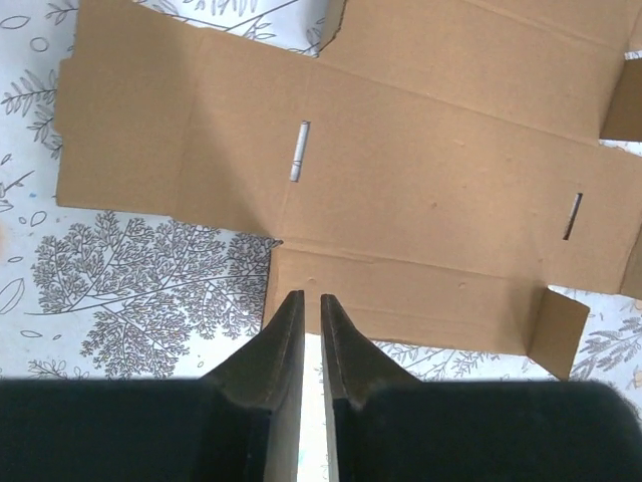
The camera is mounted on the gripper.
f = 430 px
Estimate the camera's range to the spot at pixel 142,166. Give it in centimeters. No need to be exact.
20
What's the distance from my viewpoint to the spot at pixel 450,243? Give it in centimeters. No need to be exact.
25
which of the spot at pixel 100,283 and the spot at pixel 457,177 does the camera see from farther away
spot at pixel 457,177
How far off is the spot at pixel 100,283 from the spot at pixel 457,177? Give it in centimeters. No need to be exact.
19
Which one's further back, the spot at pixel 49,89 or the spot at pixel 567,200?
spot at pixel 567,200
For this image, determine the depth of the spot at pixel 296,44. Give it in centimeters. No need to be exact.
21
Using depth, how far is the spot at pixel 49,89 from the spot at pixel 567,200? Give it in centimeters. No need to be exact.
28
